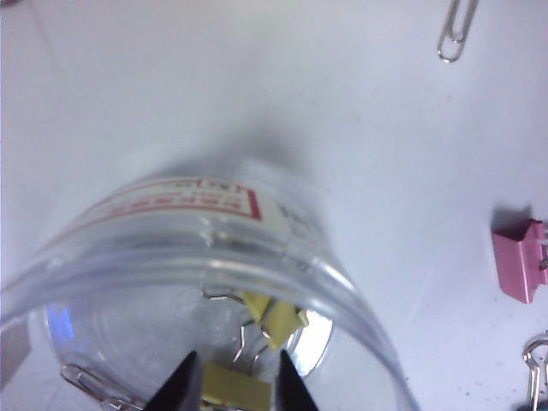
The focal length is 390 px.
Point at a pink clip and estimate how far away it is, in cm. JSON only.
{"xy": [520, 247], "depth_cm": 13.2}
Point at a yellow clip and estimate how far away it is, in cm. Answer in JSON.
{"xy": [227, 389], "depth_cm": 13.3}
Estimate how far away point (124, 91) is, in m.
0.112
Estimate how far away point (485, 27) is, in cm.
12.0
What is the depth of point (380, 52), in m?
0.118
